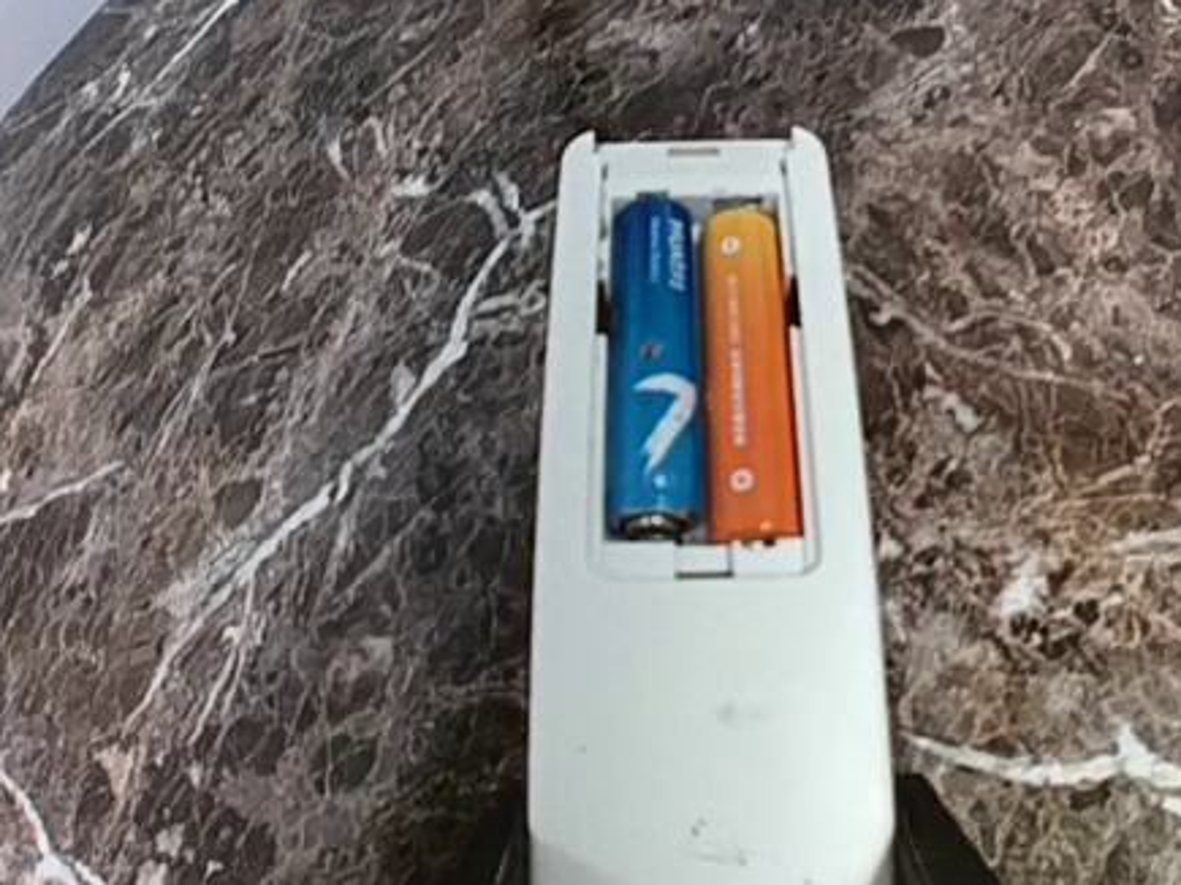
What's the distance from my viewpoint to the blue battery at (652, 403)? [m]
About 0.103 meters
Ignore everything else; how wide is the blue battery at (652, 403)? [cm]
About 1.0 centimeters
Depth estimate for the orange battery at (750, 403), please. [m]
About 0.102 meters
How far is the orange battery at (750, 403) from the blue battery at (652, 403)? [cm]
About 1.1 centimeters
